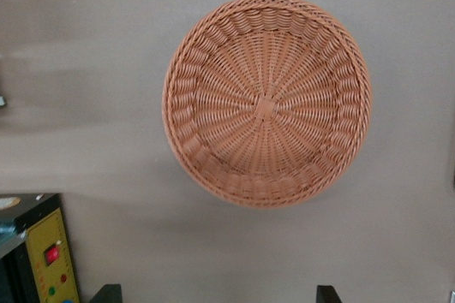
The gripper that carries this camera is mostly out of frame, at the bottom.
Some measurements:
**Along the tool's pointing axis, how far past the tip is the basket at (267, 101)? No need to be exact. Don't use digits.**
Three hundred sixty-eight millimetres

**Where's the basket at (267, 101) relative to the claw, left or right?**
Right

